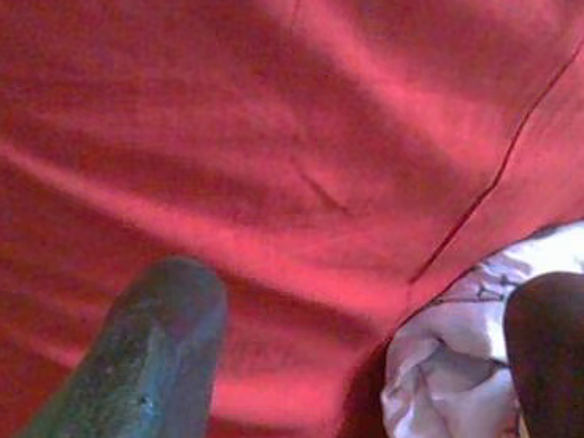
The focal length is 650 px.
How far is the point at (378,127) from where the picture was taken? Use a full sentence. The point at (378,127) has a depth from the camera of 24.7 centimetres.
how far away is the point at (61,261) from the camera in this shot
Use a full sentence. The estimated depth of the point at (61,261) from the camera is 22.9 centimetres.
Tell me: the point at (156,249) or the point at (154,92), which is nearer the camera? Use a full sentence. Depth-wise, of the point at (156,249) and the point at (154,92), the nearer is the point at (154,92).
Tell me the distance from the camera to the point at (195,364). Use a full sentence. Seen from the camera, the point at (195,364) lies at a depth of 8.0 centimetres.
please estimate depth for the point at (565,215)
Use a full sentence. The camera depth at the point at (565,215) is 51.9 centimetres.
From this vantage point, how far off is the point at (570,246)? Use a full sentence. The camera is separated from the point at (570,246) by 51.9 centimetres.
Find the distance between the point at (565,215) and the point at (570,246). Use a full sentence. As the crow flies, the point at (565,215) to the point at (570,246) is 2.7 centimetres.
